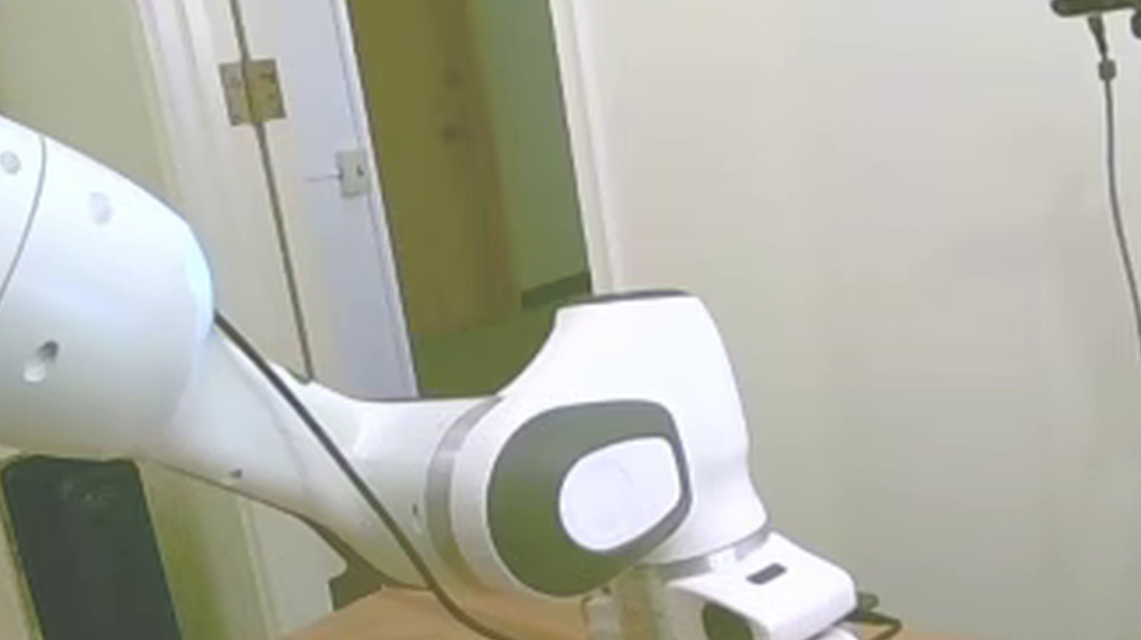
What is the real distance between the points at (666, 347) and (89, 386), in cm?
27.1
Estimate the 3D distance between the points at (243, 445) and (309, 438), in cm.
3.6
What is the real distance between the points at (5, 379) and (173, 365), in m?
0.057
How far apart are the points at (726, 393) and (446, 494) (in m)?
0.149
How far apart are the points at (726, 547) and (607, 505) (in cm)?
8.9
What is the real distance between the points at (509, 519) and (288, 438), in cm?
12.3
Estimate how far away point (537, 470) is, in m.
0.590
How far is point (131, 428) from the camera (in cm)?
49.4
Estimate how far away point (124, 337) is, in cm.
46.7
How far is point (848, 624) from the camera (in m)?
0.669
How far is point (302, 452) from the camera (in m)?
0.644
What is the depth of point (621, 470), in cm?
61.3
